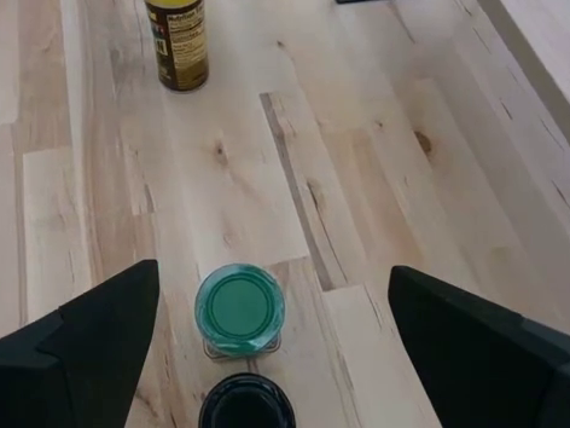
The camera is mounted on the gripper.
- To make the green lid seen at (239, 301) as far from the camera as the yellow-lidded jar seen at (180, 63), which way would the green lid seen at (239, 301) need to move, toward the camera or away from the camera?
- Away from the camera
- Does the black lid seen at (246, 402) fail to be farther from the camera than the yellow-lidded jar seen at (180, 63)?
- Yes
